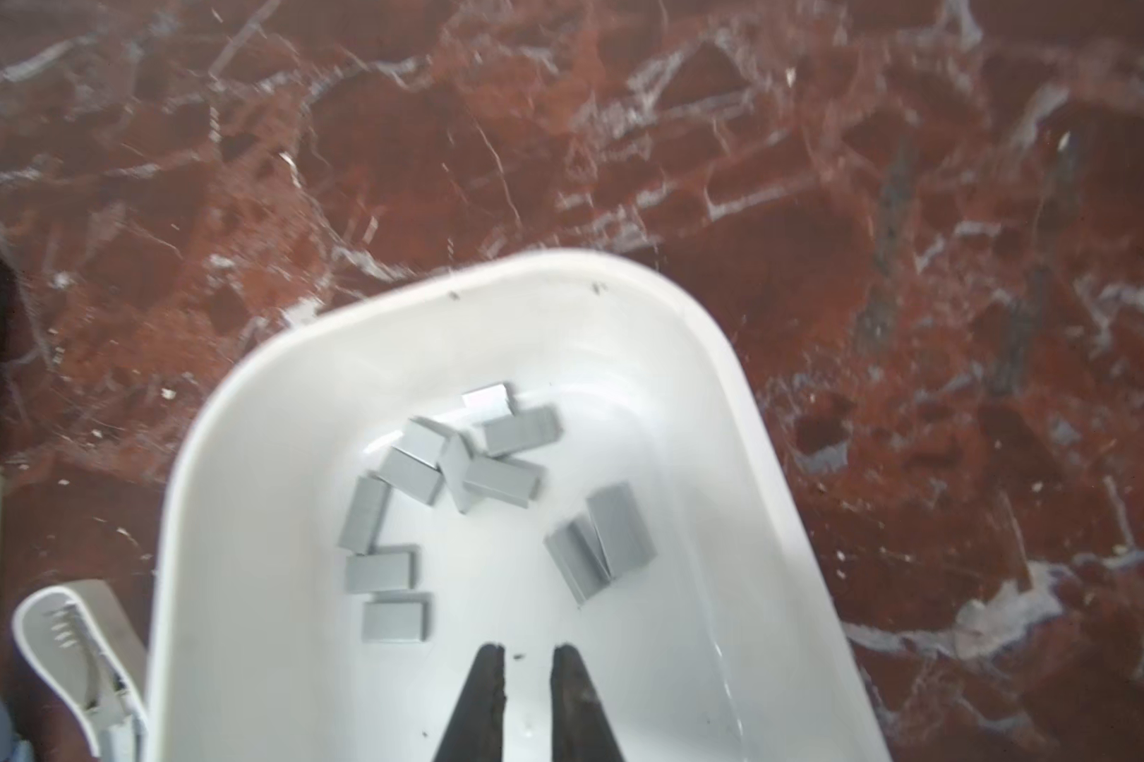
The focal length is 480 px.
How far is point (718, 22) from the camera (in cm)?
23.7
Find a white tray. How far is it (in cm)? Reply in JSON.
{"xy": [300, 718], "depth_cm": 16.1}
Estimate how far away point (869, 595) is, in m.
0.150
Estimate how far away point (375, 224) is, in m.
0.245
